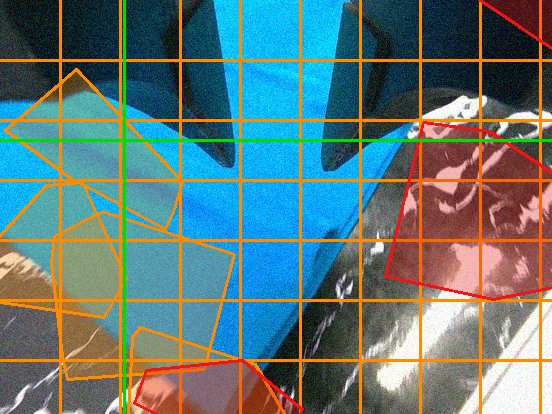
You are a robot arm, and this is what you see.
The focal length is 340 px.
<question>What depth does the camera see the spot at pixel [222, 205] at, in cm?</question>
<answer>22.1 cm</answer>
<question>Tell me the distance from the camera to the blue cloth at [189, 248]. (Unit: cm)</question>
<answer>21.0 cm</answer>
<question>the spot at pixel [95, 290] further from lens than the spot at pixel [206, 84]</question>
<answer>Yes</answer>
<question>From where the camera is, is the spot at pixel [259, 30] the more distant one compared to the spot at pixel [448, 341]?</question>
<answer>Yes</answer>
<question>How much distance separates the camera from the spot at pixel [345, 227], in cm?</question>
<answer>20.1 cm</answer>
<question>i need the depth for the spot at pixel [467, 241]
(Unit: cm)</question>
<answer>18.5 cm</answer>
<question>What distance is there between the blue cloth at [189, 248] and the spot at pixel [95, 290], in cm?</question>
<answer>6.2 cm</answer>
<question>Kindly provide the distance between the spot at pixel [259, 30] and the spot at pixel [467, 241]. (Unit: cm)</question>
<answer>24.5 cm</answer>
